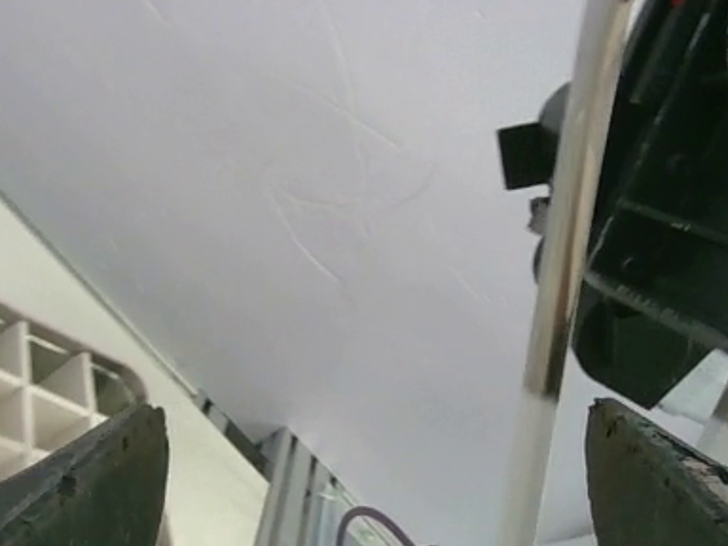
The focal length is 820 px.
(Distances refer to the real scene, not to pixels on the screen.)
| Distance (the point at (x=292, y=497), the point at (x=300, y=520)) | 2 centimetres |
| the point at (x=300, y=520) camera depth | 70 centimetres |
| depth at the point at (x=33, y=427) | 42 centimetres |
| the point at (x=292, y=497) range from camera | 72 centimetres |
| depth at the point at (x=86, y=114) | 69 centimetres |
